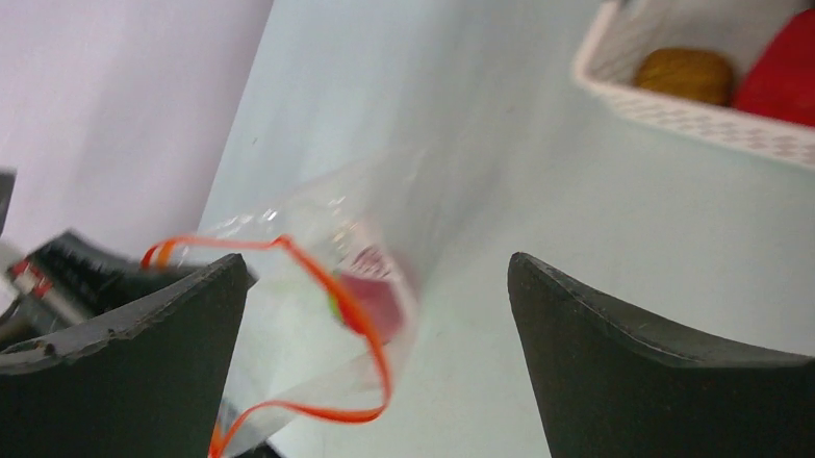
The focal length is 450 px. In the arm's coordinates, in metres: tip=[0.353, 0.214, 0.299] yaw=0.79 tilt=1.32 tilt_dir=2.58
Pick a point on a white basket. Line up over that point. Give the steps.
White basket: pixel (716, 4)
Where the gripper would land: (604, 327)
Error right in the picture: about 0.125 m
Error up in the picture: about 0.239 m
Picture right, in the arm's axes = (cos(yaw), sin(yaw)) = (cos(0.79), sin(0.79)) = (0.704, 0.710)
Picture up, in the arm's axes = (-sin(yaw), cos(yaw)) = (-0.710, 0.704)
Move = error right * picture right + error up * picture up = 0.125 * (0.704, 0.710) + 0.239 * (-0.710, 0.704) = (-0.082, 0.257) m
New position = tip + move = (0.353, 0.214) + (-0.082, 0.257) = (0.271, 0.471) m
Distance to move = sqrt((-0.082)^2 + 0.257^2) = 0.270 m
Lined up to begin with (within 0.02 m)? 0.270 >= 0.02, so no
